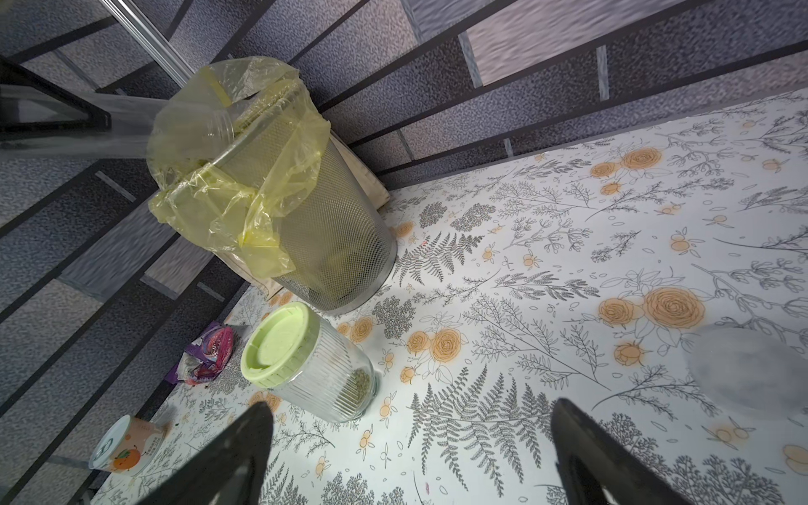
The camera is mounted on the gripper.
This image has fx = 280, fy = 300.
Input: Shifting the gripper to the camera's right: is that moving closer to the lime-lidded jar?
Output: No.
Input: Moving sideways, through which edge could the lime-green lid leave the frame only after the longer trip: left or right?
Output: Right.
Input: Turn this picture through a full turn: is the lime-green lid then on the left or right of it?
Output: Left.
